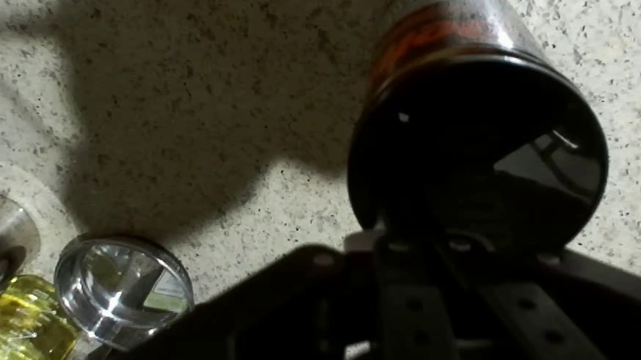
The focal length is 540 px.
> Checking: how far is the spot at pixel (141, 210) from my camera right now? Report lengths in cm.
About 46.2cm from the camera.
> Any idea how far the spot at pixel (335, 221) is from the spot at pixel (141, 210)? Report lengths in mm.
I'd say 169mm.
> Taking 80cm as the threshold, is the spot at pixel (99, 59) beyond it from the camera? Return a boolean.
false
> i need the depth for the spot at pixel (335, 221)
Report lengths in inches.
17.5in from the camera.
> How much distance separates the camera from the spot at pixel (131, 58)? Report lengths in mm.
392mm, roughly.
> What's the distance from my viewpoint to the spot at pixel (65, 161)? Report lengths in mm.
Maybe 446mm.
